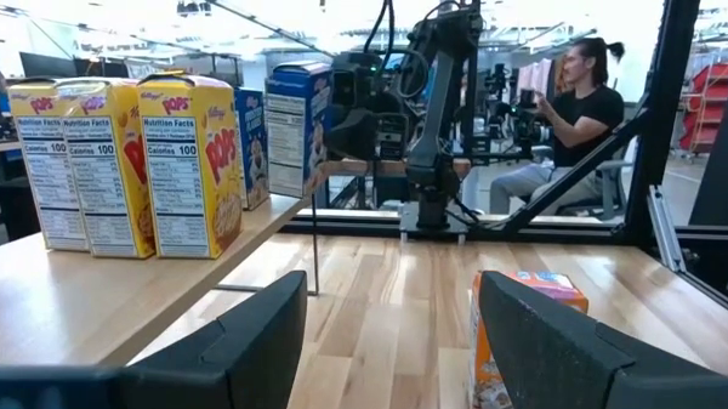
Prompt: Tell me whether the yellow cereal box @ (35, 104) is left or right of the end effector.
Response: left

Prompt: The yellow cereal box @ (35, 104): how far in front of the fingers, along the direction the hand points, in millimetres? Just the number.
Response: 178

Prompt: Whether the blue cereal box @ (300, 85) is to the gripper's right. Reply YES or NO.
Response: NO

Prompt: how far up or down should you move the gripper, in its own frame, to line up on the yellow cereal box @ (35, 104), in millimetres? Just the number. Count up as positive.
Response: 40

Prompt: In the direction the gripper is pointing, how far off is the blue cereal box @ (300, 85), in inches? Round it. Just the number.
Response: 11

